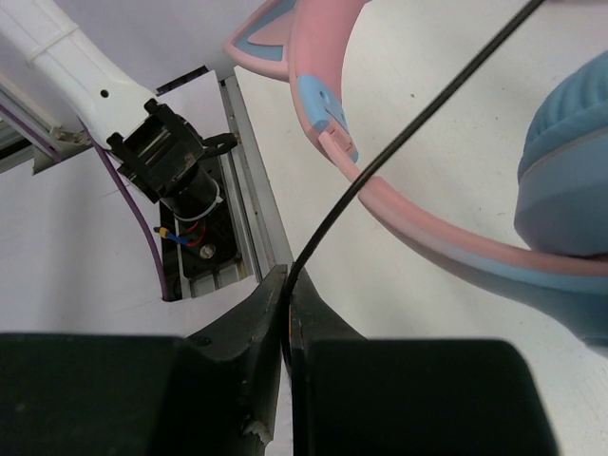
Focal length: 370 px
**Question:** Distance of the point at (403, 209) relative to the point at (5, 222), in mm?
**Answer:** Around 739 millimetres.

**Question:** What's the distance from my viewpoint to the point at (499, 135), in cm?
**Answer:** Roughly 39.5 centimetres.

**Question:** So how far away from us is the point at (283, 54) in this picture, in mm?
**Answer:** I'd say 136 millimetres.

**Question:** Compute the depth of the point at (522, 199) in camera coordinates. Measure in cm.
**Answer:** Approximately 7.6 centimetres.

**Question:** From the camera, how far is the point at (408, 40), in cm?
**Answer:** Its depth is about 52.3 centimetres.

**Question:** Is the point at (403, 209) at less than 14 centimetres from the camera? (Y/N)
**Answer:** Y

